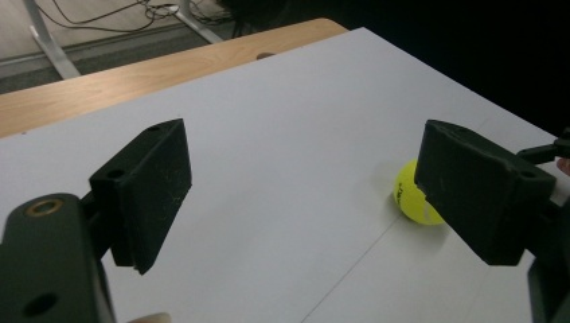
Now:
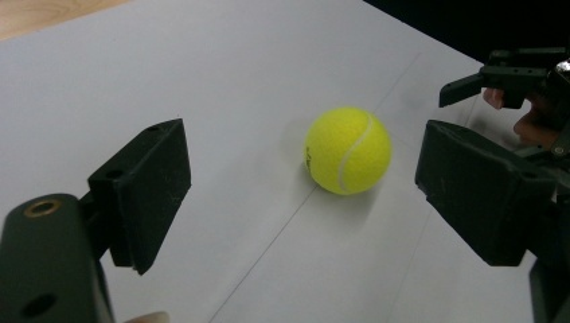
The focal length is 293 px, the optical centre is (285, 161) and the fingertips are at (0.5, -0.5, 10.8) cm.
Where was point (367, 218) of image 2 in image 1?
[443, 245]
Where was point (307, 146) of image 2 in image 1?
[399, 182]
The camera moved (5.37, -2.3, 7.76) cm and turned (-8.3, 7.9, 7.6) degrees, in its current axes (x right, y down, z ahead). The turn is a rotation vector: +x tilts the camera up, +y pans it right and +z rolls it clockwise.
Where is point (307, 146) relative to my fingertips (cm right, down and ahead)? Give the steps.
Same point in image 1: (399, 182)
Lens distortion: small
Without the rotation = (399, 182) rotated by (8.3, -7.9, -7.6) degrees = (354, 127)
Disparity in x = 354 - 307 = 47 px
Pixels from centre = 354 - 285 = 69 px
Depth = (focal length * move right - pixels from centre * move ahead) / disparity = (293 * 5.37 - 69 * 7.76) / 47 = (1573.41 - 535.44) / 47 = 1037.97 / 47 = 22.1 cm
Right of the camera = (x - centre x) * depth / focal length = (307 - 285) * 22.1 / 293 = 1.7 cm
Down from the camera = (y - centre y) * depth / focal length = (146 - 161) * 22.1 / 293 = -1.1 cm
Offset = (right, down, depth) - fingertips = (1.7, -1.1, 22.1) - (0.5, -0.5, 10.8) = (1.2, -0.6, 11.3) cm
Between the fingers? no
